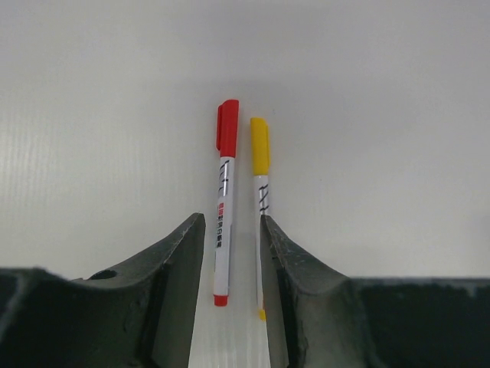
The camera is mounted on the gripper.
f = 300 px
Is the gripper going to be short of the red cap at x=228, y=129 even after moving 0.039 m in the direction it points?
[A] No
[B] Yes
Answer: B
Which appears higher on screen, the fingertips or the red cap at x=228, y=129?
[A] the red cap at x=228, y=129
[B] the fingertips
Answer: A
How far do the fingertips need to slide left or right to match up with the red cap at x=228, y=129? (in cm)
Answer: 1.3 cm to the left.
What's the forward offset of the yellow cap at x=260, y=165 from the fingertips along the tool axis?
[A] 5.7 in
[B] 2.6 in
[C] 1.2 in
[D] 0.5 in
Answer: B
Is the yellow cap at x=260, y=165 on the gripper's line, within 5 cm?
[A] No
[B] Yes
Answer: B
